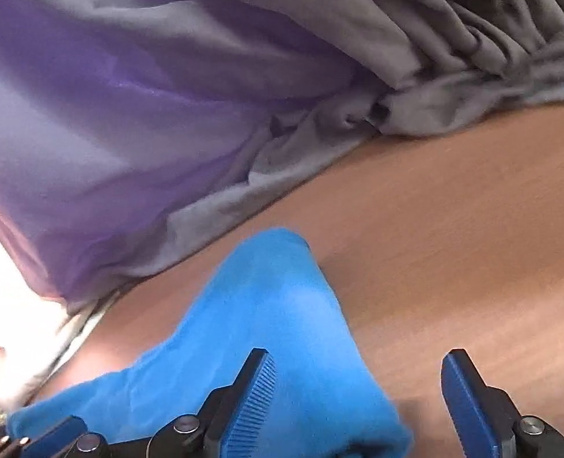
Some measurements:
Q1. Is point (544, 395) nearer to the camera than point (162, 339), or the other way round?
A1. point (544, 395)

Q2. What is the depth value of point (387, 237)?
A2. 21.1 cm

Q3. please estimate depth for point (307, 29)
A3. 23.4 cm

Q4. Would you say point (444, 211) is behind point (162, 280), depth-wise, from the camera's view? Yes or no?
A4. no

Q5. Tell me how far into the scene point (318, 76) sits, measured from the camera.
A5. 29.7 cm

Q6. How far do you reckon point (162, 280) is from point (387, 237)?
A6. 27.6 cm

